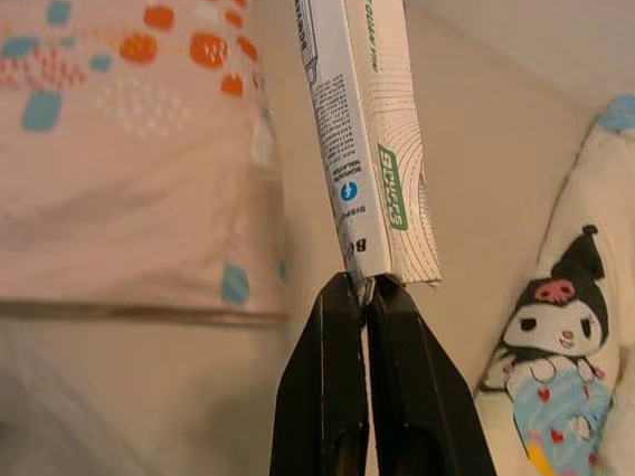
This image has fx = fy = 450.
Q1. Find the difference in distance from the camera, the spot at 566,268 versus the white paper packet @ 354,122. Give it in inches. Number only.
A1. 14.3

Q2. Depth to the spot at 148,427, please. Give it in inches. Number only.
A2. 13.9

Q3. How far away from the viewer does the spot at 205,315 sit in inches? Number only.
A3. 14.0

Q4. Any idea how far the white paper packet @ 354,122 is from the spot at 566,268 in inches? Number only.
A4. 17.6

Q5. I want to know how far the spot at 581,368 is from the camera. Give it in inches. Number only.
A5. 16.5

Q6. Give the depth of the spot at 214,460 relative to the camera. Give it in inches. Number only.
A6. 13.7

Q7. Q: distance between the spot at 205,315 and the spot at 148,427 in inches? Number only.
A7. 3.7

